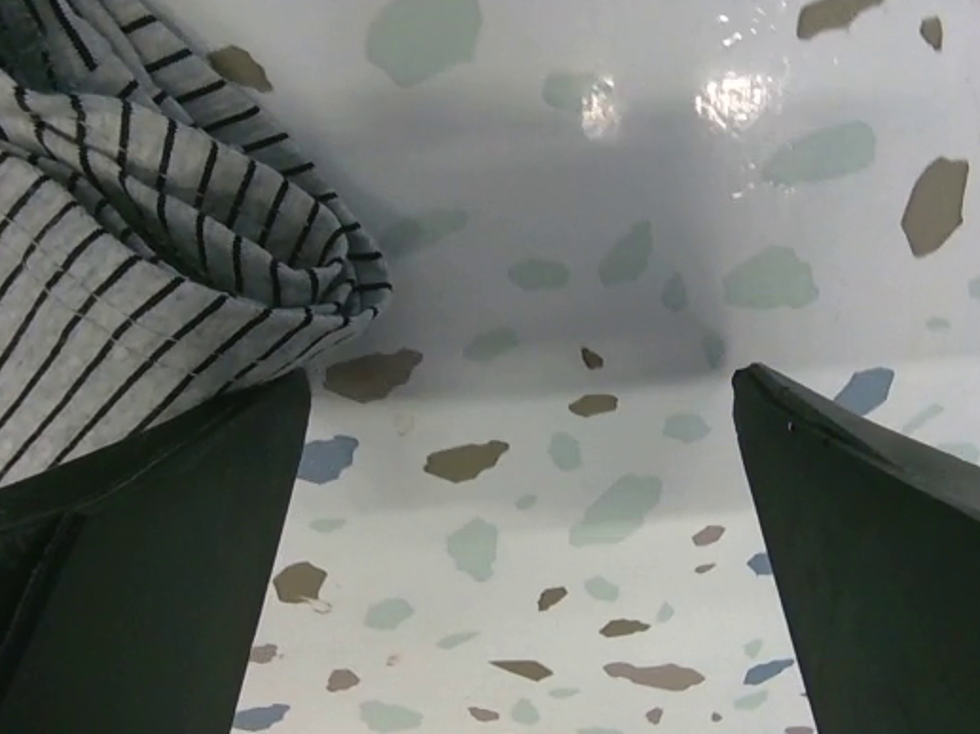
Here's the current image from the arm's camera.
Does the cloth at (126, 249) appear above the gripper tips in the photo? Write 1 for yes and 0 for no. 1
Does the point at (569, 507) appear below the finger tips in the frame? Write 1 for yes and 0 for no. 1
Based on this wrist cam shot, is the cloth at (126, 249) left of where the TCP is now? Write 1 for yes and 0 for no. 1
